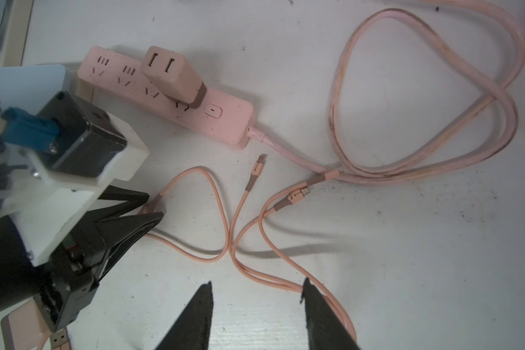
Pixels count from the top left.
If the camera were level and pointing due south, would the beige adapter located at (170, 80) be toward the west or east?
east
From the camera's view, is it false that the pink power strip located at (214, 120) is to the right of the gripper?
yes
